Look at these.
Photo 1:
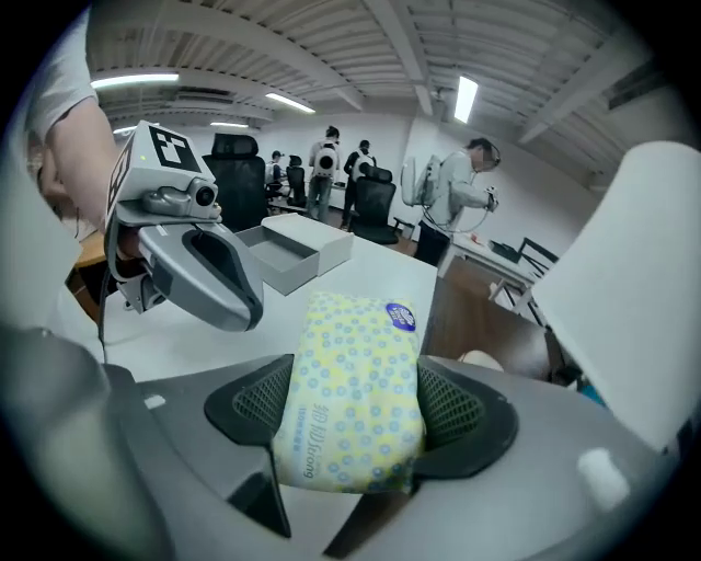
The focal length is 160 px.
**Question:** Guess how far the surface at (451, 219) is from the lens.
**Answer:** 3.7 feet

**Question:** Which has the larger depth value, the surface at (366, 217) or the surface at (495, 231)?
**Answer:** the surface at (495, 231)

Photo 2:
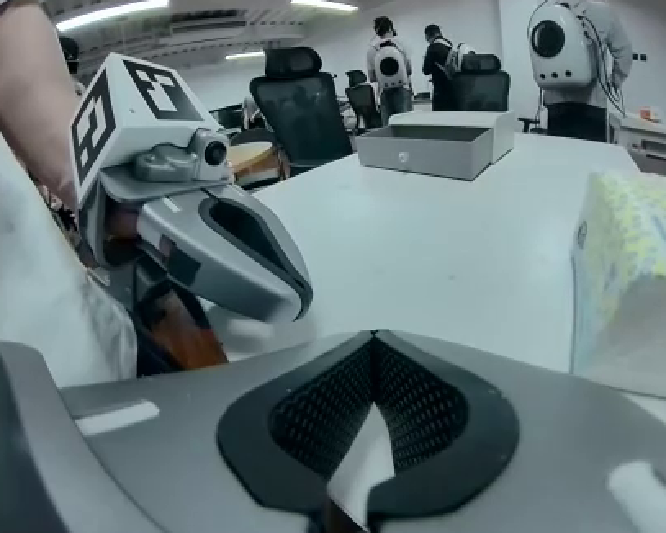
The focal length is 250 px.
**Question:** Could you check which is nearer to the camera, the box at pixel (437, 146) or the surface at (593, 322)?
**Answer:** the surface at (593, 322)

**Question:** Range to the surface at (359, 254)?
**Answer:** 0.8 feet

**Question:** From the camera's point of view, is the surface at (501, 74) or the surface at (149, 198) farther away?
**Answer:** the surface at (501, 74)

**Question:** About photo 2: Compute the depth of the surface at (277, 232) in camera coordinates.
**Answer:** 0.6 feet

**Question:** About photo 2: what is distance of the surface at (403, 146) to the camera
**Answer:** 1.2 feet

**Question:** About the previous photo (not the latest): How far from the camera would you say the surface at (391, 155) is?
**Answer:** 10.4 feet

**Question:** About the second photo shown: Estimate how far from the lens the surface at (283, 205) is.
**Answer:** 1.2 feet

